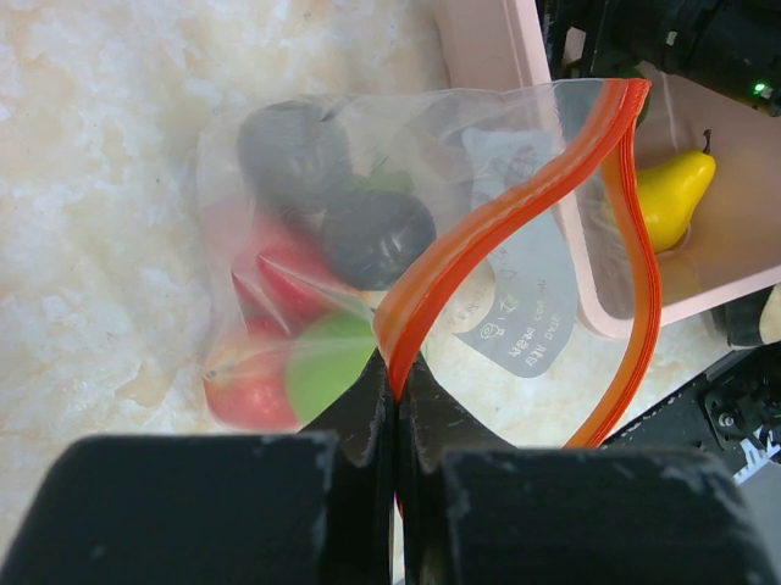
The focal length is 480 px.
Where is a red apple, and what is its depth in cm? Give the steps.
Location: (245, 371)
Edges: (203, 381), (283, 372)
Size in pixels = √((283 − 203)² + (381 − 372)²) = 81 px
Physical size ≈ 5.0 cm
Depth = focal length × physical size / size in pixels = 480 × 5.0 / 81 = 29.6 cm
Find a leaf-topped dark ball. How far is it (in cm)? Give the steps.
Location: (294, 146)
Edges: (247, 179), (348, 145)
Size in pixels = √((348 − 247)² + (179 − 145)²) = 107 px
Physical size ≈ 7.6 cm
Depth = focal length × physical size / size in pixels = 480 × 7.6 / 107 = 34.1 cm
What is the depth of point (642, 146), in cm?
42.2
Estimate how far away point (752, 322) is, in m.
0.424
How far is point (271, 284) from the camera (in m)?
0.310
